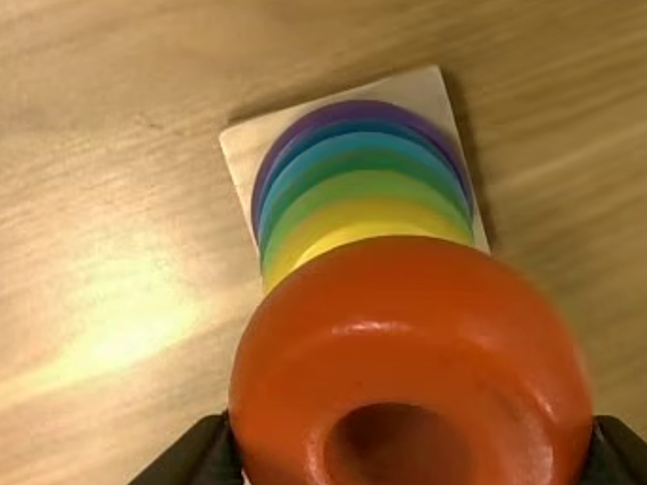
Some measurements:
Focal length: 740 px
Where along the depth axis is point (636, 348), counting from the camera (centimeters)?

30.8

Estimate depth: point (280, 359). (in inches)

3.6

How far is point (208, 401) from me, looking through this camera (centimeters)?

31.3

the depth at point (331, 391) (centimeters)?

9.1

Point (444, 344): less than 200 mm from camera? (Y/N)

Y

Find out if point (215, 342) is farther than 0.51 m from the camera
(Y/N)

N

